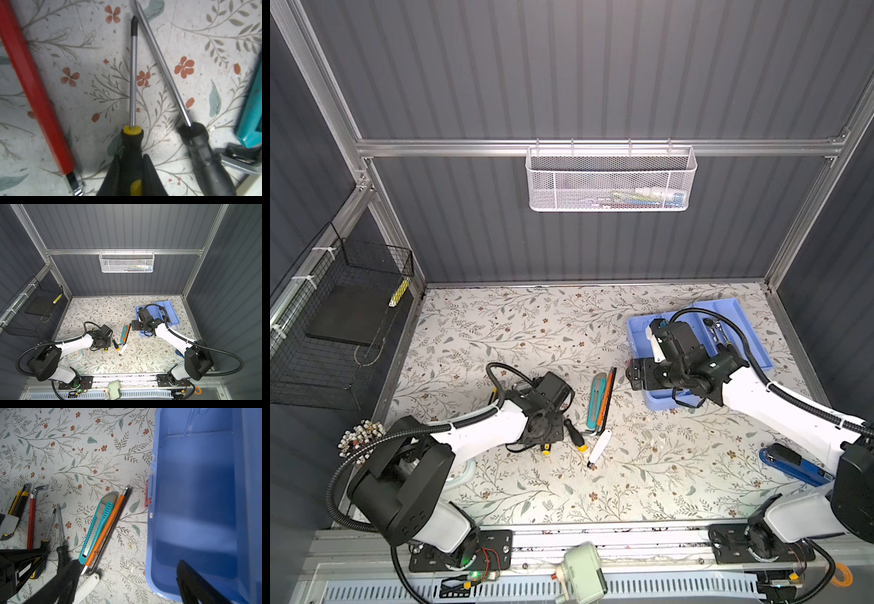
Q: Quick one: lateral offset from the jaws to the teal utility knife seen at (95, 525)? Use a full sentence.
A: The left/right displacement of the teal utility knife seen at (95, 525) relative to the tool tip is 0.069 meters to the left.
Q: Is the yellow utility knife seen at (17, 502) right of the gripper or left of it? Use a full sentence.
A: To center on the yellow utility knife seen at (17, 502), the arm must translate left.
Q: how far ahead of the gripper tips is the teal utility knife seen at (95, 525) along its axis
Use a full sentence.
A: Along where the gripper points, the separation between its tips and the teal utility knife seen at (95, 525) is 0.138 meters.
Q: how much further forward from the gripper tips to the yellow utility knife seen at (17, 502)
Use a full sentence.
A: Moving straight along its axis, the tool tip reaches the level of the yellow utility knife seen at (17, 502) after 0.225 meters.
